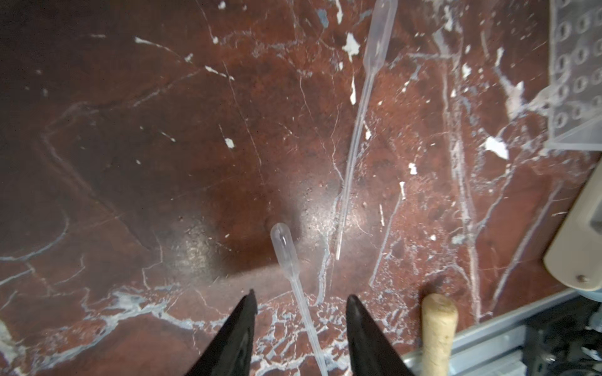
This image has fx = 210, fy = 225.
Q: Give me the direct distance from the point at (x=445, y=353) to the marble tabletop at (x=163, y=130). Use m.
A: 0.232 m
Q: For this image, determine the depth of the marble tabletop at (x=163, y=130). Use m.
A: 0.103 m
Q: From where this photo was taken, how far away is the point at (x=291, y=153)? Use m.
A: 0.121 m
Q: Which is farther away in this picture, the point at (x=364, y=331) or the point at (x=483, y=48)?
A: The point at (x=483, y=48)
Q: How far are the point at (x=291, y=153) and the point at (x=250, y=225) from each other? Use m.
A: 0.046 m
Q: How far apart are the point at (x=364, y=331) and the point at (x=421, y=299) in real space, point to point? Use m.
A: 0.130 m
